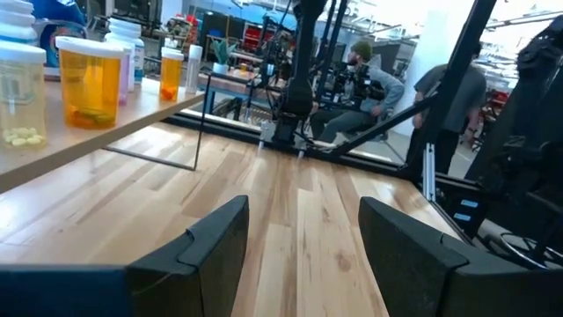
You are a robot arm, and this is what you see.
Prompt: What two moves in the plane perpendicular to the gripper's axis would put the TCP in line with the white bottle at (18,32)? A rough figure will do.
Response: 23 cm to the left / 8 cm up

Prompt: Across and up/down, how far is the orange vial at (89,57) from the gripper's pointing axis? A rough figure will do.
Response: 16 cm to the left / 6 cm up

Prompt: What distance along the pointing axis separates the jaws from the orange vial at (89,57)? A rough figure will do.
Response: roughly 13 cm

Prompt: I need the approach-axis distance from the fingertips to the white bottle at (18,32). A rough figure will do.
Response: roughly 16 cm

